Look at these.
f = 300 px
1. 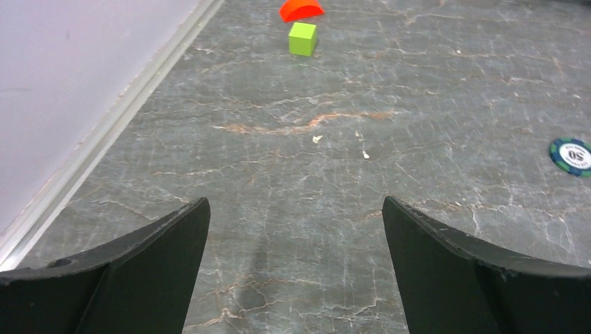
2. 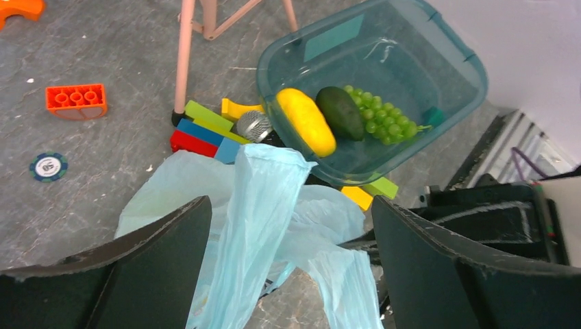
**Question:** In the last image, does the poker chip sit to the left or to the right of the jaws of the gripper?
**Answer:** left

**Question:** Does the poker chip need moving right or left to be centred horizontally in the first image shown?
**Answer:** left

